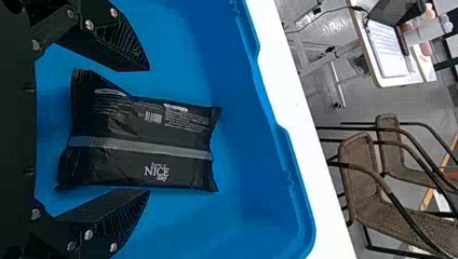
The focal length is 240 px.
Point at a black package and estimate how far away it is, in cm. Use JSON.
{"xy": [138, 146], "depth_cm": 18.1}
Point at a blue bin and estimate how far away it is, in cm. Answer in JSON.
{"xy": [248, 221], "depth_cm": 26.1}
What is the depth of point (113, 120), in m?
0.170
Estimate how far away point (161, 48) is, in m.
0.253
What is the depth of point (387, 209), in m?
1.208
